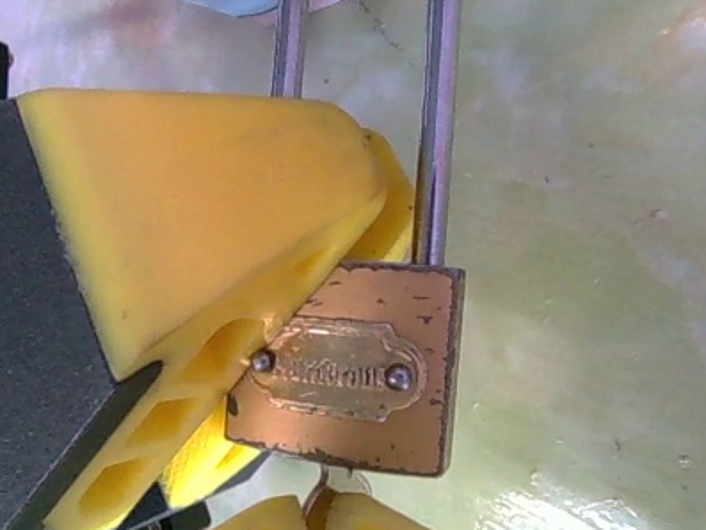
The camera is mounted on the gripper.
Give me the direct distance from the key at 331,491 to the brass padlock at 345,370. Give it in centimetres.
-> 2 cm.
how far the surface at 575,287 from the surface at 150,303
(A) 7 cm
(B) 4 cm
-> A
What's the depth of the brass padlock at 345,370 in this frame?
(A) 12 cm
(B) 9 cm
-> B
